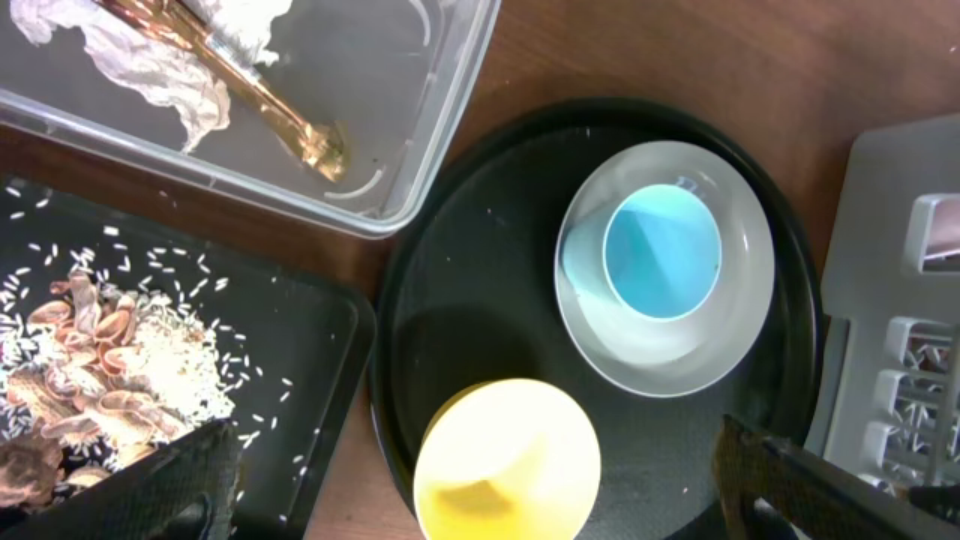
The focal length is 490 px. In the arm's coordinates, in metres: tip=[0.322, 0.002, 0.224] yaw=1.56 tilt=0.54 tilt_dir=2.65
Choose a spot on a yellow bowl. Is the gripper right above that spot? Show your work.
Yellow bowl: pixel (507, 464)
Spot straight below the gripper: (386, 327)
Error right in the picture ≈ 0.086 m
Error up in the picture ≈ -0.098 m
Picture right, in the arm's axes = (cos(yaw), sin(yaw)) = (cos(1.56), sin(1.56)) = (0.011, 1.000)
Picture up, in the arm's axes = (-sin(yaw), cos(yaw)) = (-1.000, 0.011)
Move = error right * picture right + error up * picture up = 0.086 * (0.011, 1.000) + (-0.098) * (-1.000, 0.011) = (0.099, 0.085) m
Target = tip + move = (0.322, 0.002) + (0.099, 0.085) = (0.421, 0.087) m
Length of the move = sqrt(0.099^2 + 0.085^2) = 0.130 m
Lined up (within 0.02 m)? 0.130 >= 0.02, so no
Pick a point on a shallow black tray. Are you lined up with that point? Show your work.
Shallow black tray: pixel (471, 324)
Spot straight below the gripper: (386, 327)
Error right in the picture ≈ 0.060 m
Error up in the picture ≈ 0.001 m
Picture right, in the arm's axes = (cos(yaw), sin(yaw)) = (cos(1.56), sin(1.56)) = (0.011, 1.000)
Picture up, in the arm's axes = (-sin(yaw), cos(yaw)) = (-1.000, 0.011)
Move = error right * picture right + error up * picture up = 0.060 * (0.011, 1.000) + 0.001 * (-1.000, 0.011) = (0.000, 0.060) m
Target = tip + move = (0.322, 0.002) + (0.000, 0.060) = (0.322, 0.062) m
Length of the move = sqrt(0.000^2 + 0.060^2) = 0.060 m
Lined up (within 0.02 m)? 0.060 >= 0.02, so no
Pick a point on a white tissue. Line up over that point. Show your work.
White tissue: pixel (147, 66)
Spot straight below the gripper: (386, 327)
Error right in the picture ≈ -0.136 m
Error up in the picture ≈ 0.150 m
Picture right, in the arm's axes = (cos(yaw), sin(yaw)) = (cos(1.56), sin(1.56)) = (0.011, 1.000)
Picture up, in the arm's axes = (-sin(yaw), cos(yaw)) = (-1.000, 0.011)
Move = error right * picture right + error up * picture up = -0.136 * (0.011, 1.000) + 0.150 * (-1.000, 0.011) = (-0.151, -0.134) m
Target = tip + move = (0.322, 0.002) + (-0.151, -0.134) = (0.171, -0.132) m
Length of the move = sqrt((-0.151)^2 + (-0.134)^2) = 0.202 m
Already lined up (within 0.02 m)? 0.202 >= 0.02, so no
